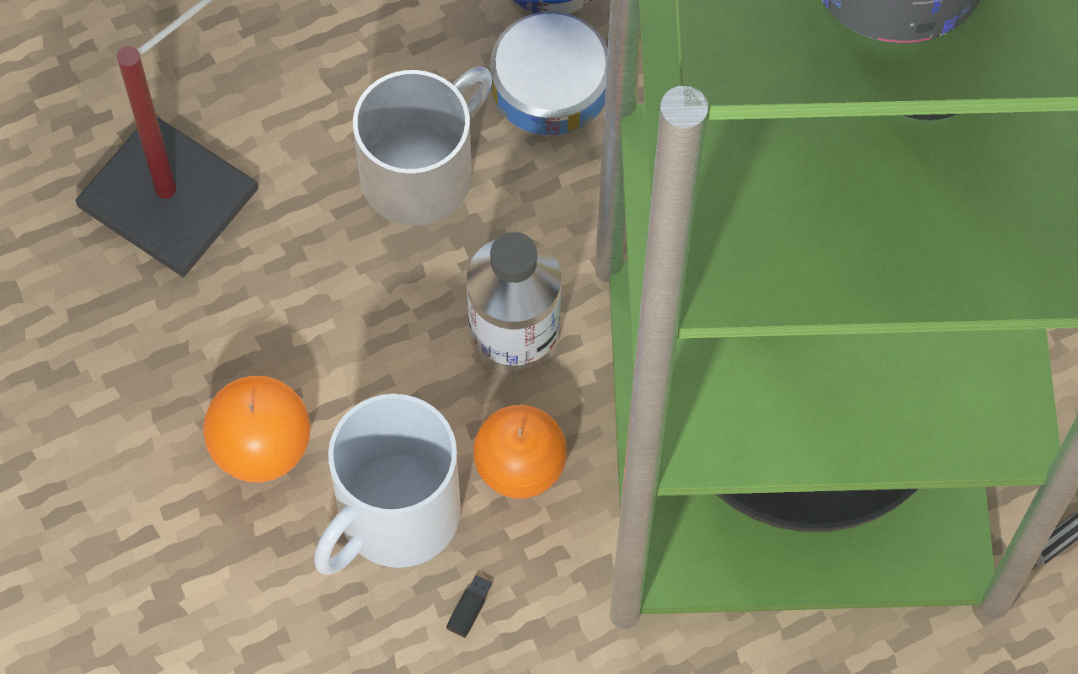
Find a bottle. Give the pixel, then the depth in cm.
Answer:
[514,303], 166.7 cm

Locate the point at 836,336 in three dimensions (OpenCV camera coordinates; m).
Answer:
(0.173, 0.000, 1.507)

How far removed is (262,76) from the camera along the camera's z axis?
1845 mm

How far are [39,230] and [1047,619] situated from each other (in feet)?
2.41

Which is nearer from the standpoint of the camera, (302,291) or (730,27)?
(730,27)

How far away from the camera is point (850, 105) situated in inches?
41.66

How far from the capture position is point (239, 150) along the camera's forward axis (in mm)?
1821

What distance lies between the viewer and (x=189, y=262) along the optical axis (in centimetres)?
177.2

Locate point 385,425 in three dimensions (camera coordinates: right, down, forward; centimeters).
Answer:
(-10.0, 5.8, 167.5)

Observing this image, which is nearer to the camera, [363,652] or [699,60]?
[699,60]

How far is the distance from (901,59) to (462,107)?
0.71 meters

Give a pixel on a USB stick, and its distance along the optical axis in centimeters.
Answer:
(469, 607), 168.0 centimeters

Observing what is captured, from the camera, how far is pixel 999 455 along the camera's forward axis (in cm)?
147.8

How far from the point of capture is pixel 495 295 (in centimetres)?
166.7

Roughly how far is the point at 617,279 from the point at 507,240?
139 mm

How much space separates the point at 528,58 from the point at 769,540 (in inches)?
15.07

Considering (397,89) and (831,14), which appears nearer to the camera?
(831,14)

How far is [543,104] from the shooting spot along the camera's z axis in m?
1.80

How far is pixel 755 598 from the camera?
1.68 metres
